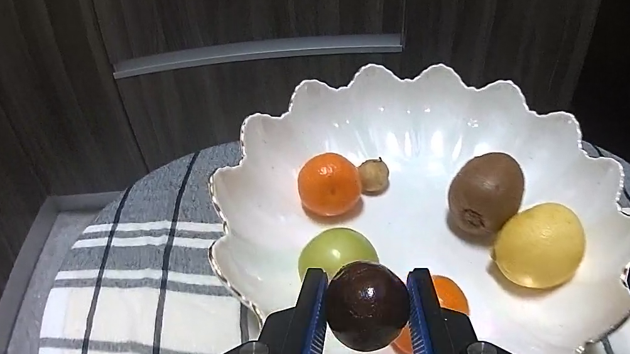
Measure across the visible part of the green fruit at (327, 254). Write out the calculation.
Physical span ≈ 4.2 cm
Edge pixels: (298, 265), (368, 240)
Span in the image = sqrt((368 - 298)^2 + (265 - 240)^2) = 74 px
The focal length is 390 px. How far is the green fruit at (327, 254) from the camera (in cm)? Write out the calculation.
Depth = focal length * physical span / span in the image = 390 * 4.2 / 74 = 22.1 cm
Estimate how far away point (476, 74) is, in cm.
76.0
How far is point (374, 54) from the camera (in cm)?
70.3
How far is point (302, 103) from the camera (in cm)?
30.6
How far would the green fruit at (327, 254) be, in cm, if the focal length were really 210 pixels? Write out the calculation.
Depth = focal length * physical span / span in the image = 210 * 4.2 / 74 = 11.9 cm
